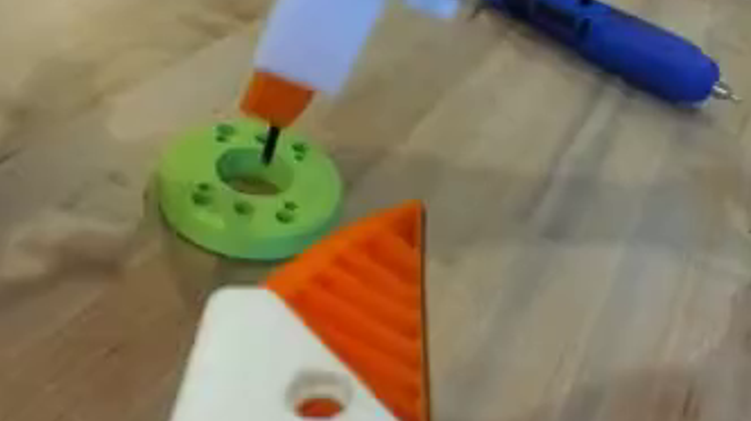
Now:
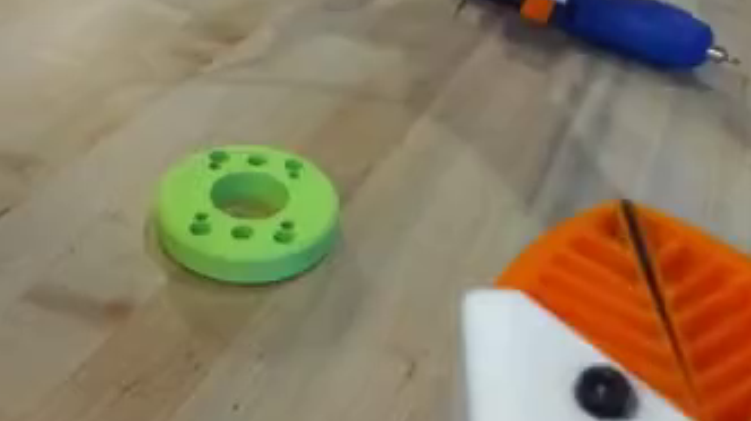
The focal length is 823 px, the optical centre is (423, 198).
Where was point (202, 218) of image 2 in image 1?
[205, 189]
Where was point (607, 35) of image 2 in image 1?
[615, 58]
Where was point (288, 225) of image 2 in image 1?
[290, 206]
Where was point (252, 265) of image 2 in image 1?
[251, 242]
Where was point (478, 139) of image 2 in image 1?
[482, 144]
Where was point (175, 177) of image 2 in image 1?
[181, 145]
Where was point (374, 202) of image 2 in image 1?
[375, 194]
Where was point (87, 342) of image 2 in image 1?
[77, 299]
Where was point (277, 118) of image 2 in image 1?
hidden
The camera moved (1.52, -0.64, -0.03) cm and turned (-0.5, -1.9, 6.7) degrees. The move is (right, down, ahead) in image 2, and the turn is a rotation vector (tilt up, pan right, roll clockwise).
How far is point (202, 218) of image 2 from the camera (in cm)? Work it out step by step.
In image 1: (205, 189)
Lens distortion: small
Without the rotation = (205, 189) rotated by (0.5, 1.9, -6.7) degrees = (234, 206)
Disparity in x = 234 - 202 = 32 px
Pixels from centre = 234 - 423 = -189 px
Depth = (focal length · move right - pixels from centre · move ahead) / disparity = (823 · 1.52 - (-189) · (-0.03)) / 32 = (1250.96 - 5.67) / 32 = 1245.29 / 32 = 38.9 cm
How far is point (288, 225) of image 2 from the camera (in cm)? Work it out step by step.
In image 1: (290, 206)
Lens distortion: small
Without the rotation = (290, 206) rotated by (0.5, 1.9, -6.7) degrees = (319, 213)
Disparity in x = 319 - 288 = 31 px
Pixels from centre = 319 - 423 = -104 px
Depth = (focal length · move right - pixels from centre · move ahead) / disparity = (823 · 1.52 - (-104) · (-0.03)) / 31 = (1250.96 - 3.12) / 31 = 1247.84 / 31 = 40.3 cm
